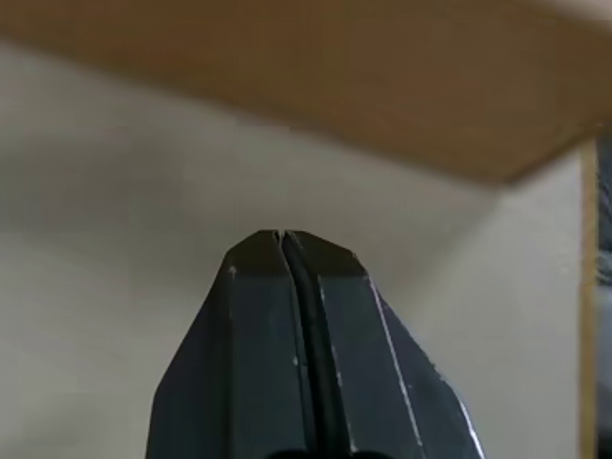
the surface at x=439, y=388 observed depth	7 centimeters
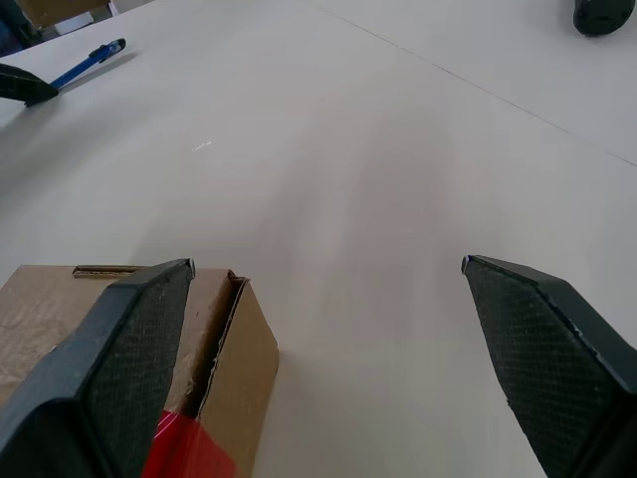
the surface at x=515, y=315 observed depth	8 centimeters
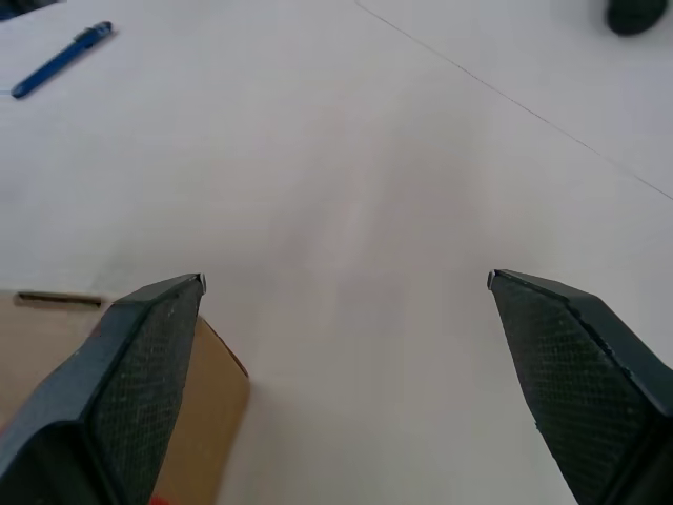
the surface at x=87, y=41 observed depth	45 centimeters
